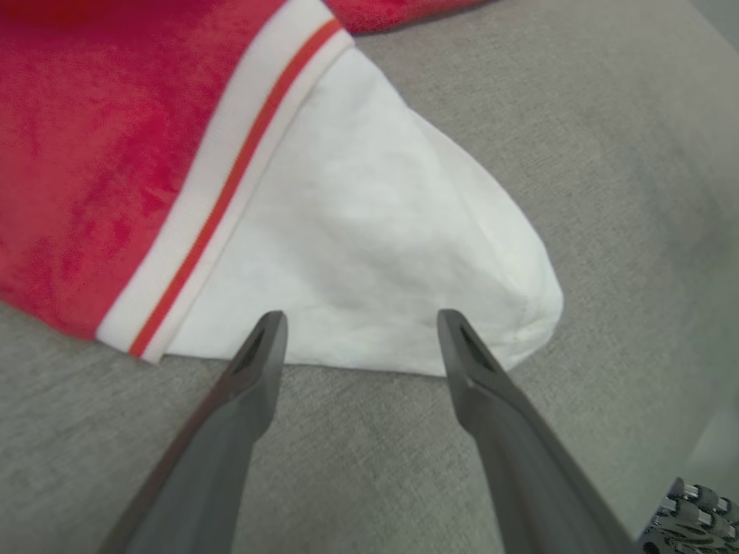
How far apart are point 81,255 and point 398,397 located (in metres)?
0.100

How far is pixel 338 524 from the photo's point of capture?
10.4cm

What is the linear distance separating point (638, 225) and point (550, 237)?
0.223ft

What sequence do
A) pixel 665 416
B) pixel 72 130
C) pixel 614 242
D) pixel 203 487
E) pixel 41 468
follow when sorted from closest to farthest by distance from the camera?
pixel 203 487, pixel 41 468, pixel 72 130, pixel 665 416, pixel 614 242

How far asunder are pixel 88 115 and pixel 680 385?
252 millimetres

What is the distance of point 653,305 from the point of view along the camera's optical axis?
18.0cm

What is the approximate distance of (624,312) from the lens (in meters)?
0.171

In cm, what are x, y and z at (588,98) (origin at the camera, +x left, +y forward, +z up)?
(-12.4, 21.5, 10.2)

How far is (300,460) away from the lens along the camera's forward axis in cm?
10.6

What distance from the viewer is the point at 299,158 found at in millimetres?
110

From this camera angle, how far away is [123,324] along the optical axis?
0.322 ft

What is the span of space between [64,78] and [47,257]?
0.055m

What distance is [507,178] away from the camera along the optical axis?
169 millimetres

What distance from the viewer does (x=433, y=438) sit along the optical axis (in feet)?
0.399

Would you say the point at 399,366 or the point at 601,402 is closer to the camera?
the point at 399,366

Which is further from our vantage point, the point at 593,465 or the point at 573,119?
the point at 573,119

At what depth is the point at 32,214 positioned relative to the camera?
0.099 metres

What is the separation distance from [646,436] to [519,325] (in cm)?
8.3

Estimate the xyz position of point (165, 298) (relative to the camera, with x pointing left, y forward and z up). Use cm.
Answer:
(5.6, 10.3, -0.6)

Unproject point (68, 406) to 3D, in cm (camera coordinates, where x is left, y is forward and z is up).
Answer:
(7.7, 9.3, -3.3)

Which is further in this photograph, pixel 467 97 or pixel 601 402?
pixel 467 97

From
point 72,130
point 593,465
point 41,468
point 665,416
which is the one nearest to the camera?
point 41,468

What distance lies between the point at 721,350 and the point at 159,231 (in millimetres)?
257
